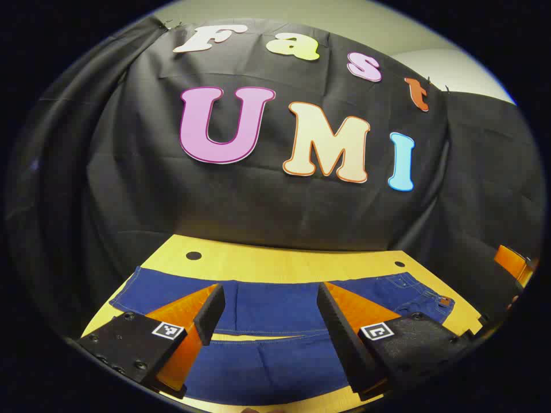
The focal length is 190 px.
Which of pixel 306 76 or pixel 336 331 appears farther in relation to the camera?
pixel 306 76

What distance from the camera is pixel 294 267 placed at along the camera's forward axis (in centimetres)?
63.6

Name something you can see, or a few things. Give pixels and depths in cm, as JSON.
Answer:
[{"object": "yellow wooden worktop", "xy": [274, 261], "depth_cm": 65.6}, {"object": "jeans", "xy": [274, 307], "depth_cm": 39.9}]

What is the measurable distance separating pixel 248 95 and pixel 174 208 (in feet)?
1.87

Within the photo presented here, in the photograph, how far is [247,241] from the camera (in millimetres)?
737

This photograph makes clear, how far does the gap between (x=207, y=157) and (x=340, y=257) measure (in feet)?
2.28

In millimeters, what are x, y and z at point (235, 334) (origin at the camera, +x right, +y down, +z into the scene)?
(-83, 298, 285)

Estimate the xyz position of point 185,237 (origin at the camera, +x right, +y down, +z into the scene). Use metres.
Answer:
(-0.398, 0.152, 0.729)

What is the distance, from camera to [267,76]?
52.8 centimetres

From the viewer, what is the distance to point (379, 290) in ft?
1.52

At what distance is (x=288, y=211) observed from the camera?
0.69 m

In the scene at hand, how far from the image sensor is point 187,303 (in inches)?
3.84

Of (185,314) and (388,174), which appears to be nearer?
(185,314)

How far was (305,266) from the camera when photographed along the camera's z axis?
647 millimetres

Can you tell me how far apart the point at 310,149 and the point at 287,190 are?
19.1 cm

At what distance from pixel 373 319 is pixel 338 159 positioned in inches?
26.27

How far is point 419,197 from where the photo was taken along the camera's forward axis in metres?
0.71

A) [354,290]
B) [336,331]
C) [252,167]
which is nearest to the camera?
[336,331]
